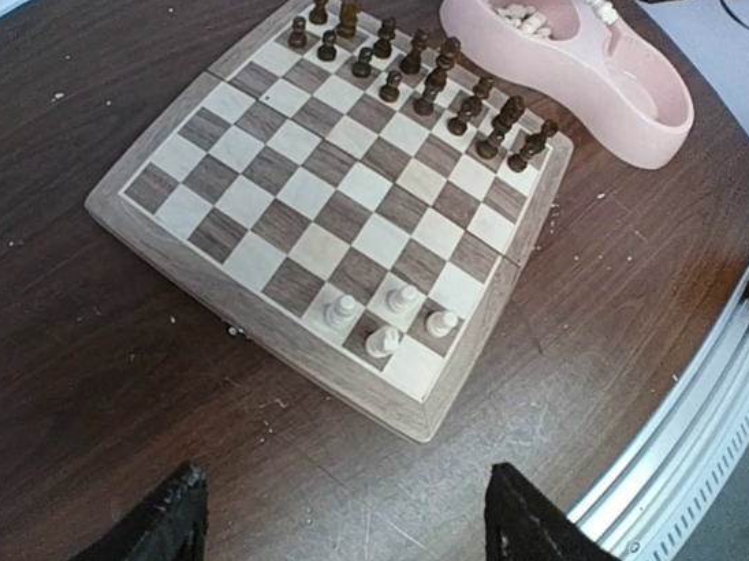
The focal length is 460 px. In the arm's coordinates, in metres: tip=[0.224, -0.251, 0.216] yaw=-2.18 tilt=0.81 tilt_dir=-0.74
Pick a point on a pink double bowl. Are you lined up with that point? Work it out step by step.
Pink double bowl: pixel (596, 67)
Going straight down, the gripper lands at: (304, 446)
Error right in the image ≈ 0.262 m
Error up in the image ≈ 0.318 m
Image right, in the arm's axes = (cos(yaw), sin(yaw)) = (cos(-2.18), sin(-2.18)) = (-0.572, -0.820)
Image up, in the arm's axes = (-sin(yaw), cos(yaw)) = (0.820, -0.572)
Move = error right × image right + error up × image up = 0.262 × (-0.572, -0.820) + 0.318 × (0.820, -0.572) = (0.111, -0.397) m
New position = tip + move = (0.224, -0.251) + (0.111, -0.397) = (0.335, -0.648) m
Distance to move = √(0.111² + (-0.397)²) = 0.412 m
Lined up (within 0.02 m)? 0.412 ≥ 0.02, so no
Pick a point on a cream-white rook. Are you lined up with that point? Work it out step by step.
Cream-white rook: pixel (341, 311)
Going straight down, the gripper lands at: (304, 446)
Error right in the image ≈ 0.020 m
Error up in the image ≈ 0.086 m
Image right, in the arm's axes = (cos(yaw), sin(yaw)) = (cos(-2.18), sin(-2.18)) = (-0.572, -0.820)
Image up, in the arm's axes = (-sin(yaw), cos(yaw)) = (0.820, -0.572)
Move = error right × image right + error up × image up = 0.020 × (-0.572, -0.820) + 0.086 × (0.820, -0.572) = (0.059, -0.066) m
New position = tip + move = (0.224, -0.251) + (0.059, -0.066) = (0.283, -0.317) m
Distance to move = √(0.059² + (-0.066)²) = 0.089 m
Lined up (within 0.02 m)? 0.089 ≥ 0.02, so no
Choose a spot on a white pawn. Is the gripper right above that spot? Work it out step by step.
White pawn: pixel (383, 343)
Going straight down, the gripper lands at: (304, 446)
Error right in the image ≈ 0.039 m
Error up in the image ≈ 0.060 m
Image right, in the arm's axes = (cos(yaw), sin(yaw)) = (cos(-2.18), sin(-2.18)) = (-0.572, -0.820)
Image up, in the arm's axes = (-sin(yaw), cos(yaw)) = (0.820, -0.572)
Move = error right × image right + error up × image up = 0.039 × (-0.572, -0.820) + 0.060 × (0.820, -0.572) = (0.027, -0.066) m
New position = tip + move = (0.224, -0.251) + (0.027, -0.066) = (0.251, -0.317) m
Distance to move = √(0.027² + (-0.066)²) = 0.071 m
Lined up (within 0.02 m)? 0.071 ≥ 0.02, so no
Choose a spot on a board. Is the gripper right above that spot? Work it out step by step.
Board: pixel (283, 190)
Going straight down, the gripper lands at: (304, 446)
Error right in the image ≈ -0.021 m
Error up in the image ≈ 0.170 m
Image right, in the arm's axes = (cos(yaw), sin(yaw)) = (cos(-2.18), sin(-2.18)) = (-0.572, -0.820)
Image up, in the arm's axes = (-sin(yaw), cos(yaw)) = (0.820, -0.572)
Move = error right × image right + error up × image up = -0.021 × (-0.572, -0.820) + 0.170 × (0.820, -0.572) = (0.151, -0.080) m
New position = tip + move = (0.224, -0.251) + (0.151, -0.080) = (0.375, -0.331) m
Distance to move = √(0.151² + (-0.080)²) = 0.171 m
Lined up (within 0.02 m)? 0.171 ≥ 0.02, so no
